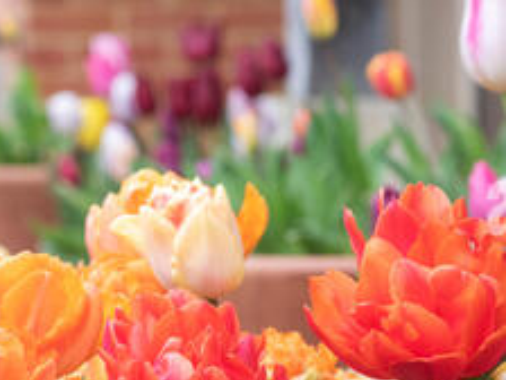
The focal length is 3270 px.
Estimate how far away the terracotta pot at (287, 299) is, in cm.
430.2
